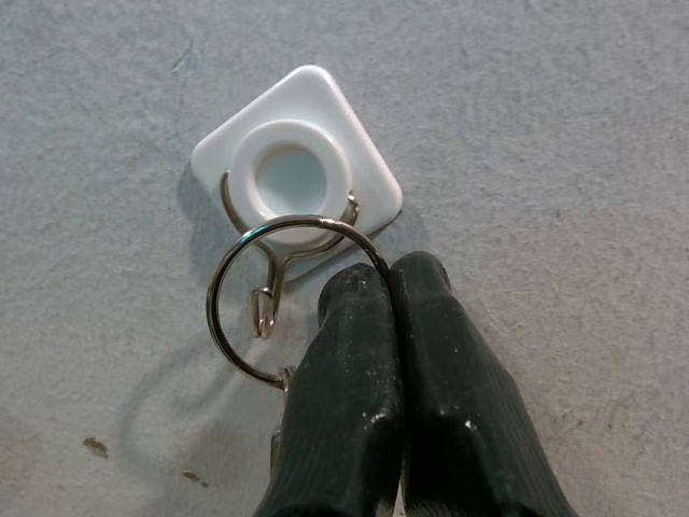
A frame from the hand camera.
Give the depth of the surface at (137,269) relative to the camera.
12.7 centimetres, roughly.

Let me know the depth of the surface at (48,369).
I'd estimate 14.1 centimetres.

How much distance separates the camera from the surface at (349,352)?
Its depth is about 6.3 centimetres.

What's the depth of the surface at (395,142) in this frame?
Around 10.8 centimetres.

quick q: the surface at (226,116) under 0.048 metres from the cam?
No.

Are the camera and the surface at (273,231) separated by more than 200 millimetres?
No.

